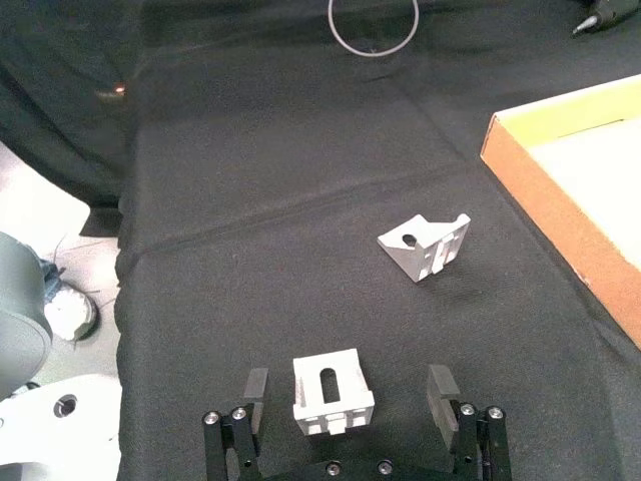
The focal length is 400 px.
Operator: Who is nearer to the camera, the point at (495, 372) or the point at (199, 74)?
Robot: point at (495, 372)
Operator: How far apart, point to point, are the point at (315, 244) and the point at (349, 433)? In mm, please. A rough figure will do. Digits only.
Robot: 120
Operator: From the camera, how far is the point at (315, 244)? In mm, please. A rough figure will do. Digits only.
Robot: 269
